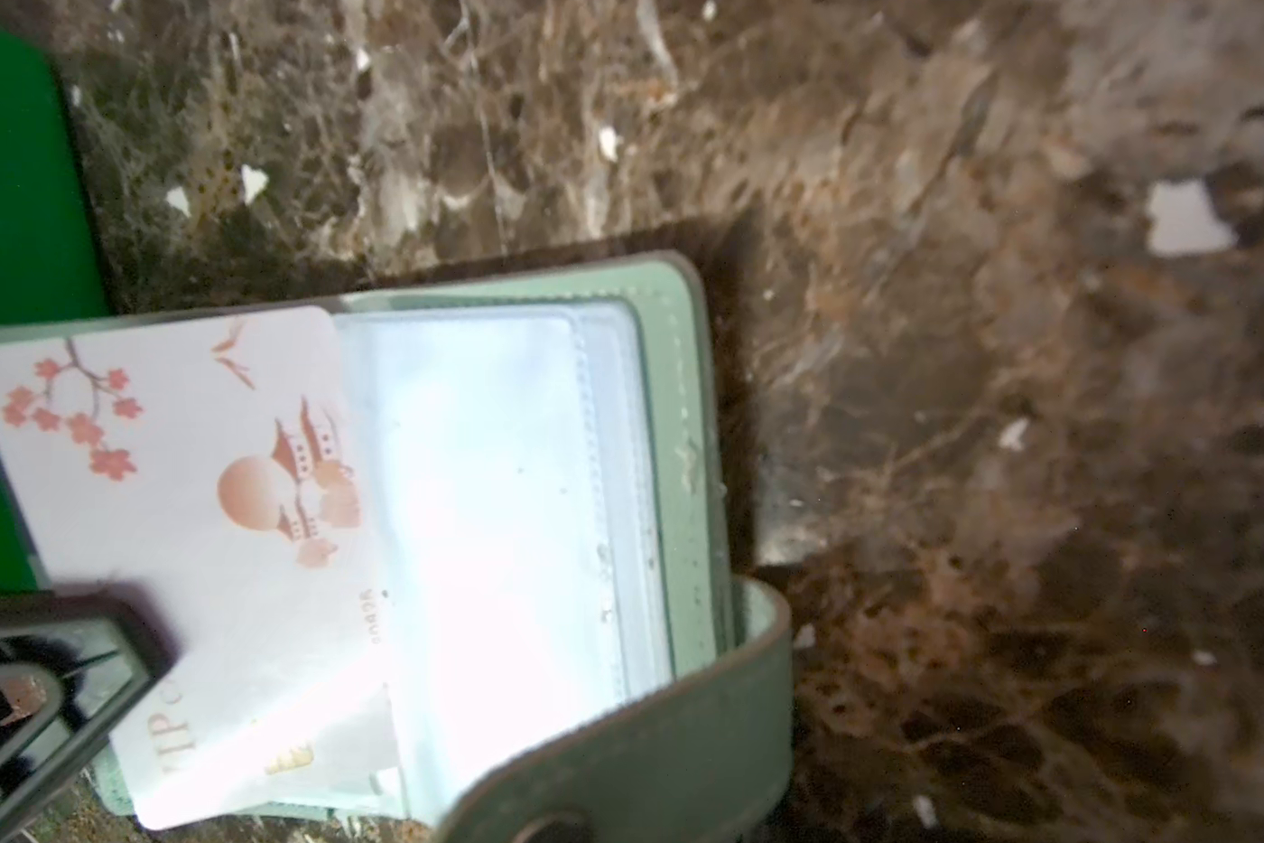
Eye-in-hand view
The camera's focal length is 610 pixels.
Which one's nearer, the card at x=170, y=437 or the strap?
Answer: strap
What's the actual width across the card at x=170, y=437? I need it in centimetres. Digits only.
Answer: 5.4
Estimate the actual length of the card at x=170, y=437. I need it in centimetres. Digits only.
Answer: 8.4
